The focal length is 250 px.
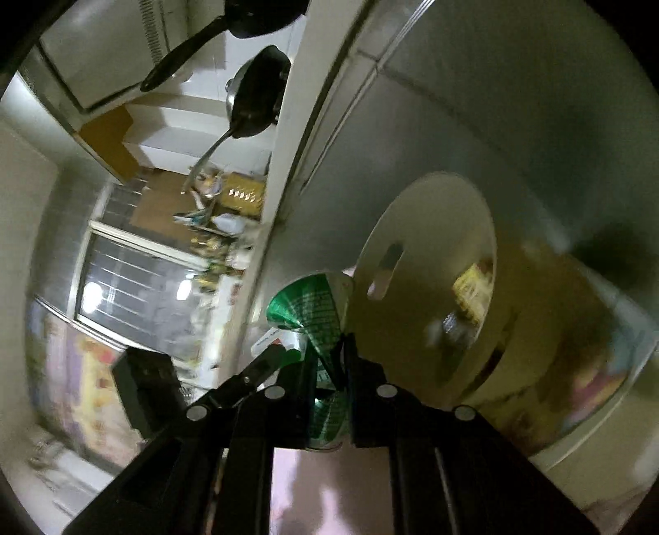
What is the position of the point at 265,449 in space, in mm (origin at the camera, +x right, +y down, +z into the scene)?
(-18, 44, 54)

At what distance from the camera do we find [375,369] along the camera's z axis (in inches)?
3.63

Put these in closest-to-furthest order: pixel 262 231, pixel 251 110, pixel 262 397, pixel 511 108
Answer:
pixel 262 397
pixel 511 108
pixel 251 110
pixel 262 231

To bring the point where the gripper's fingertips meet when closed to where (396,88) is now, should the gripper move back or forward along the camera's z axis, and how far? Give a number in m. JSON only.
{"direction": "forward", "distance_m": 0.080}

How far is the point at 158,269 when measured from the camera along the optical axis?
55.65 inches

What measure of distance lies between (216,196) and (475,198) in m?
1.125

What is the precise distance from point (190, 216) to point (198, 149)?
14.05 inches

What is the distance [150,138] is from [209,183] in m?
0.547

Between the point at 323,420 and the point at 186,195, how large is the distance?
5.420 feet

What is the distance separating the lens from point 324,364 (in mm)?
111

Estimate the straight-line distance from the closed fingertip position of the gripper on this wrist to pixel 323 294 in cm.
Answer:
3.0

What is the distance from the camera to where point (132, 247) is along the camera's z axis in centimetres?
134.0

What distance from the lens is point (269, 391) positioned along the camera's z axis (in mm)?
80

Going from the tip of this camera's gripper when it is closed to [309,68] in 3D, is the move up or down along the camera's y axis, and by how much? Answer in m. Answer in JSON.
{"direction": "up", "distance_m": 0.257}

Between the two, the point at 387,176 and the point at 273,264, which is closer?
the point at 387,176

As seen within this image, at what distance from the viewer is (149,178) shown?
130.0 centimetres

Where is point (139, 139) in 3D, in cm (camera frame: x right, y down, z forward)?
(-107.7, -78.6, 92.8)

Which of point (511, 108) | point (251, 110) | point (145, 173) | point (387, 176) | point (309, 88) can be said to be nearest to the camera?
point (511, 108)

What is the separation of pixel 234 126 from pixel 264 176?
0.550 meters

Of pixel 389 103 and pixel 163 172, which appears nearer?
pixel 389 103

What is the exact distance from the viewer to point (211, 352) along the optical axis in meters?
1.269

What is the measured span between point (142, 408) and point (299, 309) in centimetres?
15.8

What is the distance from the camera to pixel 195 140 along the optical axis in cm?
103.2

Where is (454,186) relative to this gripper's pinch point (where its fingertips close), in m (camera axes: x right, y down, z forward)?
(0.091, -0.108, 0.037)

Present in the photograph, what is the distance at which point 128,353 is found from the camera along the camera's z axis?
6.28 inches

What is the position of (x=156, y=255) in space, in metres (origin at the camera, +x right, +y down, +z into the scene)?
(-1.112, -0.159, 1.314)

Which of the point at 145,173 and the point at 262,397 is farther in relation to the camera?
the point at 145,173
